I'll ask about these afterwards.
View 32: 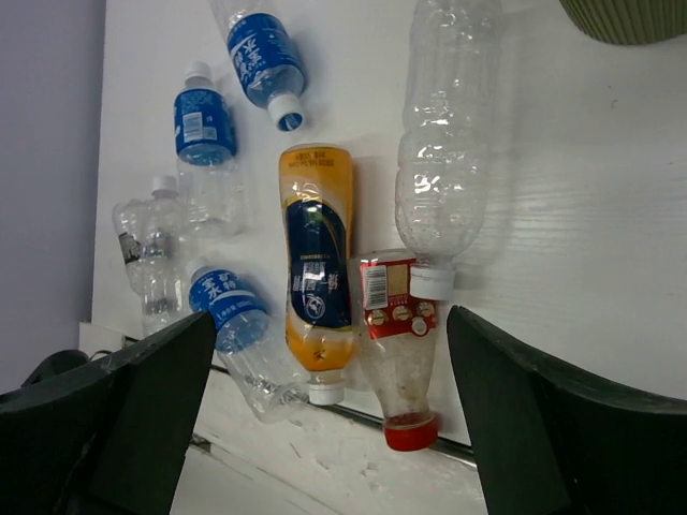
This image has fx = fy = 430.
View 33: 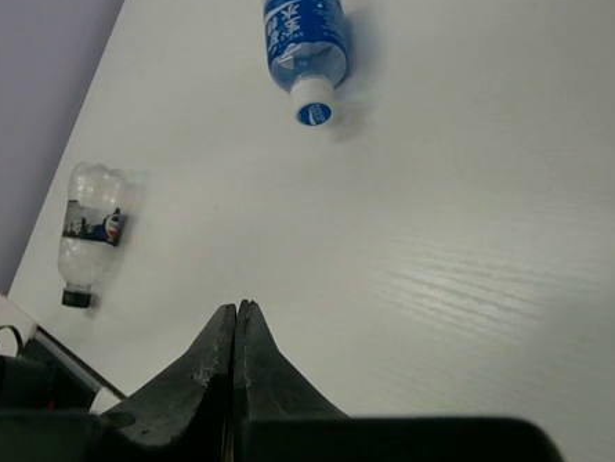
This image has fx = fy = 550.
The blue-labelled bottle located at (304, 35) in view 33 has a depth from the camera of 39.7 cm.
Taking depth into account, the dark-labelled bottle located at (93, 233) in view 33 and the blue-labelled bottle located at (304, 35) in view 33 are 30.6 cm apart.
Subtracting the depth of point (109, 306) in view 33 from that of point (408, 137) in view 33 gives -18.9 cm.
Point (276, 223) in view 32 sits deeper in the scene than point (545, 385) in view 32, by 37.3 cm.
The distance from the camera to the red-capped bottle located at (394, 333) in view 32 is 30.3 cm.
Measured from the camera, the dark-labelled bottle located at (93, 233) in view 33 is 55.3 cm away.
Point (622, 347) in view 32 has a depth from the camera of 25.0 cm.
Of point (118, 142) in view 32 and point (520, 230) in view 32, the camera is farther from point (118, 142) in view 32.
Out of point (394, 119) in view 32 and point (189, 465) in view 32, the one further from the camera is point (189, 465) in view 32.
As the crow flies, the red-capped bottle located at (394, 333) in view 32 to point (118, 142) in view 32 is 64.6 cm.
